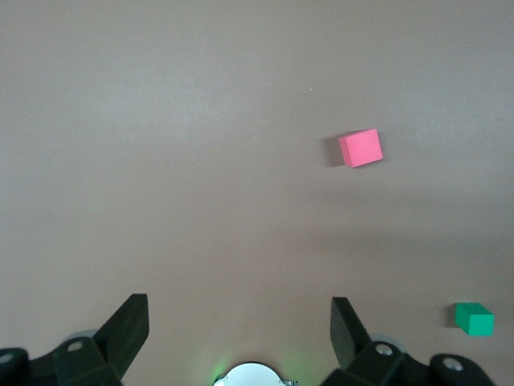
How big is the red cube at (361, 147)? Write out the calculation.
Physical span ≈ 7.2 cm
Edges: (342, 152), (379, 143)
Span in the image = √((379 − 342)² + (152 − 143)²) = 38 px
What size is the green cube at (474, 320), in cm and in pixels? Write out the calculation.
Physical span ≈ 7.0 cm
Edges: (474, 302), (474, 335)
Span in the image = 335 − 302 = 33 px
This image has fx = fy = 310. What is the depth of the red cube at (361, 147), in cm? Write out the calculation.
Depth = focal length × physical span / span in the image = 310 × 7.2 / 38 = 58.7 cm
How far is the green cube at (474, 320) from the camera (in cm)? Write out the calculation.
Depth = focal length × physical span / span in the image = 310 × 7.0 / 33 = 65.8 cm
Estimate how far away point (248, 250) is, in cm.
69.6
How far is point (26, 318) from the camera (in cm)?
74.6
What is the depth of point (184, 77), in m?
0.64
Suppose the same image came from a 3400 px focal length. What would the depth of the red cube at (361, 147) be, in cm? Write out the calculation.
Depth = focal length × physical span / span in the image = 3400 × 7.2 / 38 = 644.2 cm
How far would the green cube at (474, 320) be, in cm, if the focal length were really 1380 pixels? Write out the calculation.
Depth = focal length × physical span / span in the image = 1380 × 7.0 / 33 = 292.7 cm
